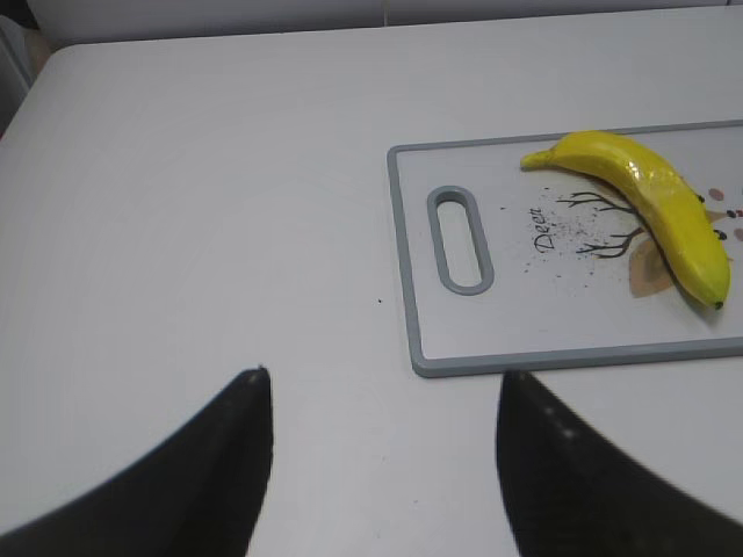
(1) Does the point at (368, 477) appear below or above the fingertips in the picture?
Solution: The point at (368, 477) appears below the fingertips in the picture.
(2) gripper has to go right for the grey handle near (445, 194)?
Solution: yes
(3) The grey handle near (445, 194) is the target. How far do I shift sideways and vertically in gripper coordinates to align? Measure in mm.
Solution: Move the gripper 53 millimeters to the right and 39 millimeters down.
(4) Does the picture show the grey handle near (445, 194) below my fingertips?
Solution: No.
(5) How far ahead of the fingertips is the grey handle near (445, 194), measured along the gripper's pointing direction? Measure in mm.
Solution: 354 millimeters more.
